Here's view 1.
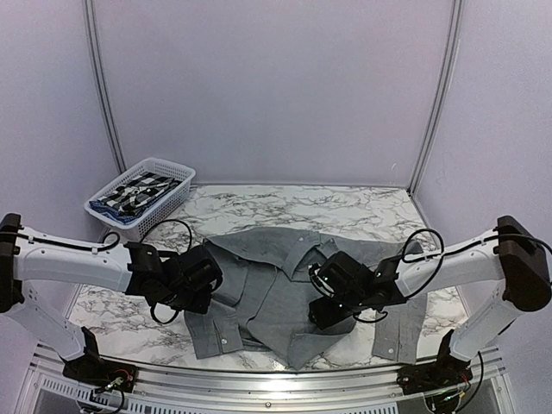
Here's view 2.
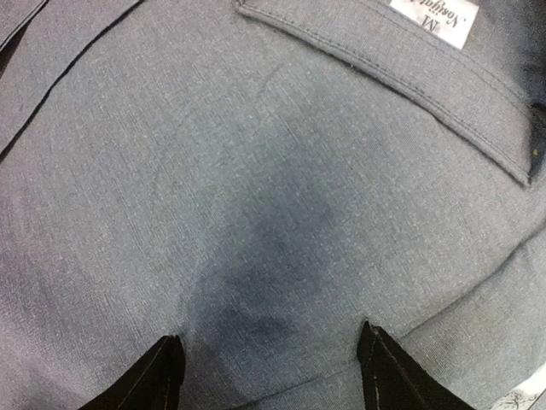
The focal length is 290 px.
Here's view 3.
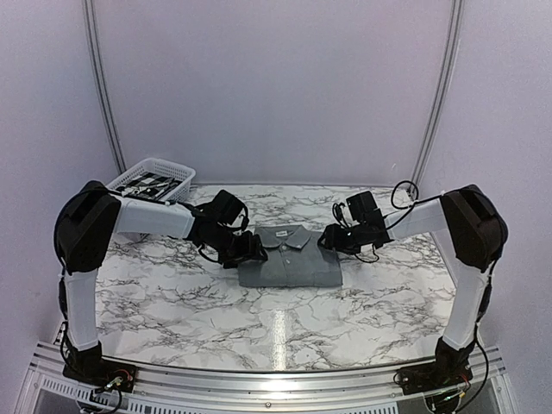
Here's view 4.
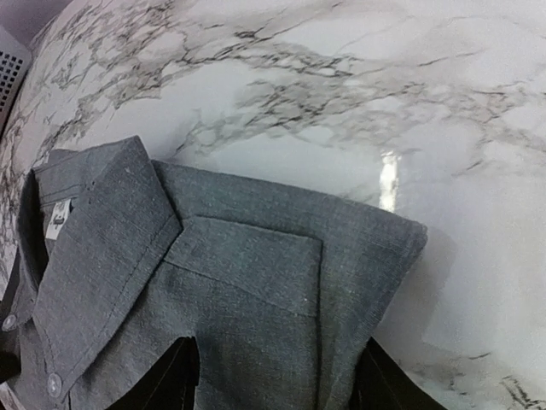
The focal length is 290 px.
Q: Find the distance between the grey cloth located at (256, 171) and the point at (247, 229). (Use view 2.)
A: 0.020 metres
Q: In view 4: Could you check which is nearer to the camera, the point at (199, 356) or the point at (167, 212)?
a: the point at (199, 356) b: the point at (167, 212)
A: a
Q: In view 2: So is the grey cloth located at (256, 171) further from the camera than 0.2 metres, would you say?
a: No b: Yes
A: a
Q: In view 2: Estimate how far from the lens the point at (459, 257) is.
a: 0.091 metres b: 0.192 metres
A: a
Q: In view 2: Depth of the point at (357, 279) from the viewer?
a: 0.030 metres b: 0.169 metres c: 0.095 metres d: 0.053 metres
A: c
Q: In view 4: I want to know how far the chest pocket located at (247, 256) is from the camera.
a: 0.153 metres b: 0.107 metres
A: b
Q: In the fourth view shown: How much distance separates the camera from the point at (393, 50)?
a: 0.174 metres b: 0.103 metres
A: b
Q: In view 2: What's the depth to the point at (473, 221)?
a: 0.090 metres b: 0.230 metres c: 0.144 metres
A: a
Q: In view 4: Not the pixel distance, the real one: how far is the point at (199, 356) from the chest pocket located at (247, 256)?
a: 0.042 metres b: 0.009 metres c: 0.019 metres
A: a
